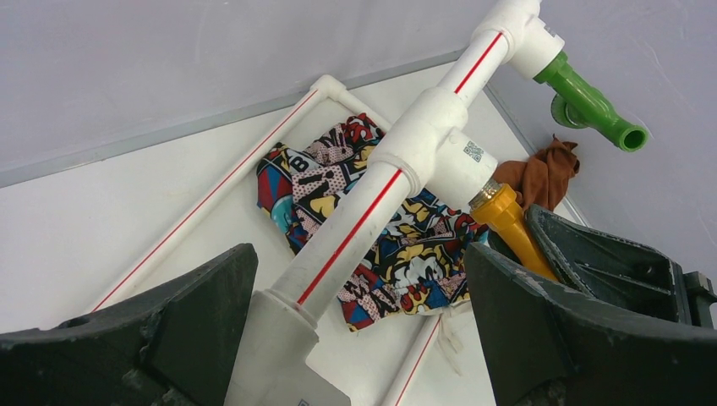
Give the depth of the spot at pixel (127, 49) relative to the camera. Use metres.
The depth is 0.431 m.
So how far is the spot at pixel (100, 383) from the spot at pixel (260, 390), in metres?
The distance is about 0.077 m.
How far are the spot at pixel (630, 56) and the spot at pixel (47, 297) from each other, in metres?
Looks like 0.938 m.
